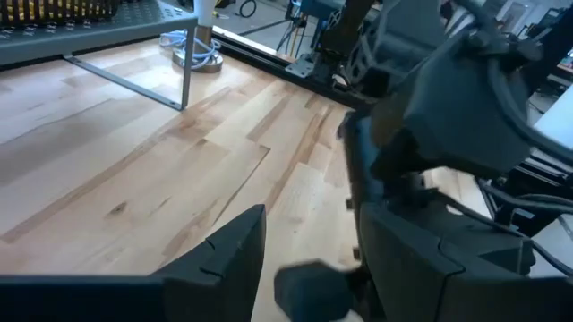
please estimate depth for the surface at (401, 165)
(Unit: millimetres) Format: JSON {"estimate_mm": 170}
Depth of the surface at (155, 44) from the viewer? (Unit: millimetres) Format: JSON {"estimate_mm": 601}
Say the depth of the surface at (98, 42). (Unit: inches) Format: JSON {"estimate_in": 9.7}
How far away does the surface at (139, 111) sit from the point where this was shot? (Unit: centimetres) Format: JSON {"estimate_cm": 40.3}
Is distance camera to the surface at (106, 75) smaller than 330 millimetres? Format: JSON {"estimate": false}
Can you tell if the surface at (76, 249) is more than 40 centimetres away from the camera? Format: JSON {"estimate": false}
